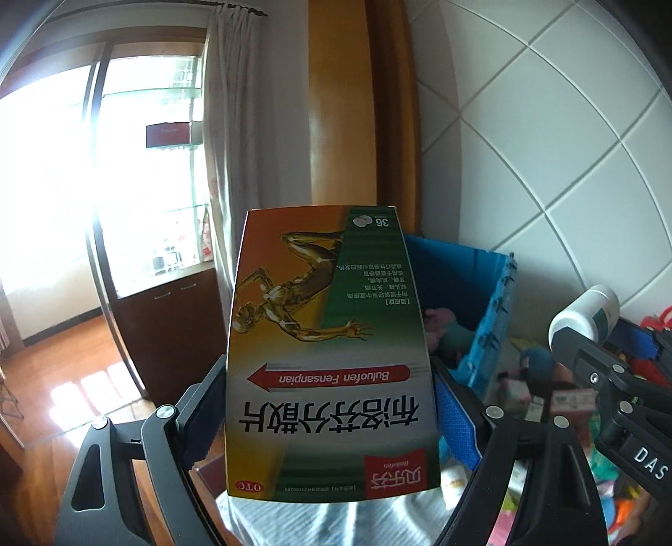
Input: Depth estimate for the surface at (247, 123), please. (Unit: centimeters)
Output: 122.4 centimeters
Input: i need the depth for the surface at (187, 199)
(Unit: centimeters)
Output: 137.1 centimeters
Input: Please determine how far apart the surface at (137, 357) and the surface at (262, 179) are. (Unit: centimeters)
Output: 129.6 centimeters
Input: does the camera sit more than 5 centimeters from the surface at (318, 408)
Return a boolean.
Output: true
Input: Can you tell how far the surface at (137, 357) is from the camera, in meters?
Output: 1.155 meters
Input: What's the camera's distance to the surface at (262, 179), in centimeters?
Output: 143.2 centimeters
